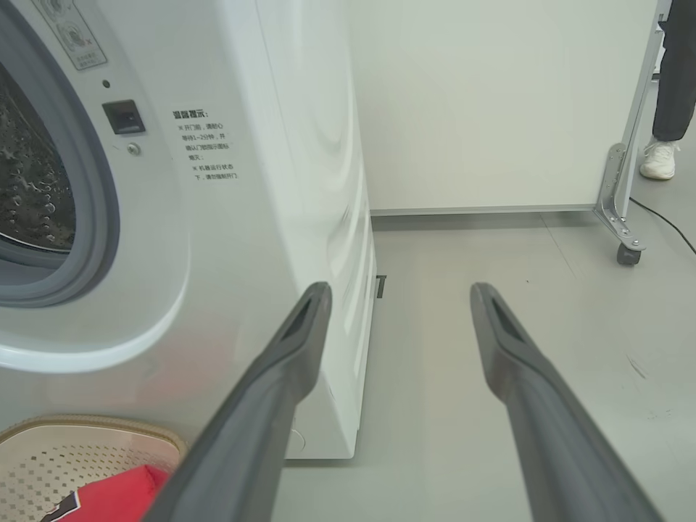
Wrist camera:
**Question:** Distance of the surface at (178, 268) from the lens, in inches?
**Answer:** Depth: 12.7in.

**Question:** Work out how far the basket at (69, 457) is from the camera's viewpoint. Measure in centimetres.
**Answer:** Maybe 47.4cm.

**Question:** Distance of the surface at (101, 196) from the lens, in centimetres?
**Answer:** Estimated at 29.6cm.

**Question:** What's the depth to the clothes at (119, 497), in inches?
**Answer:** I'd say 15.3in.

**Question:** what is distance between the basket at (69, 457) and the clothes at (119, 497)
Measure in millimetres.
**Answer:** About 144mm apart.

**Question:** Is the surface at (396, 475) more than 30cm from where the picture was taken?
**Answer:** Yes

